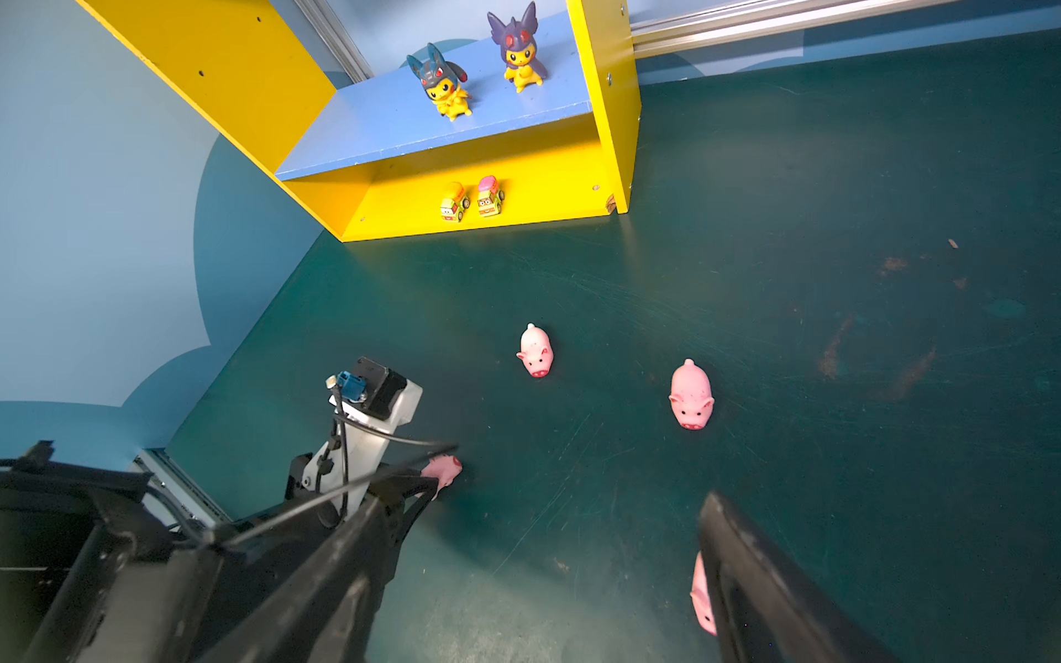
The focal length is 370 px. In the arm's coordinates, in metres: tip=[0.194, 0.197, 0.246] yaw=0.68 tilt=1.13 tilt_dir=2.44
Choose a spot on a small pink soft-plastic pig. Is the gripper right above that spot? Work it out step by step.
Small pink soft-plastic pig: at (691, 388)
Where the gripper would land: (650, 575)
Gap right in the image ≈ 0.057 m
Gap up in the image ≈ 0.118 m
Image right, in the arm's axes = (cos(yaw), sin(yaw)) = (cos(0.68), sin(0.68)) = (0.778, 0.629)
Image up, in the arm's axes = (-sin(yaw), cos(yaw)) = (-0.629, 0.778)
Move = gap right × image right + gap up × image up = 0.057 × (0.778, 0.629) + 0.118 × (-0.629, 0.778) = (-0.030, 0.128) m
Target = tip + move = (0.194, 0.197) + (-0.030, 0.128) = (0.164, 0.325) m
Length of the move = √((-0.030)² + 0.128²) = 0.131 m
Lined up (within 0.02 m)? 0.131 ≥ 0.02, so no
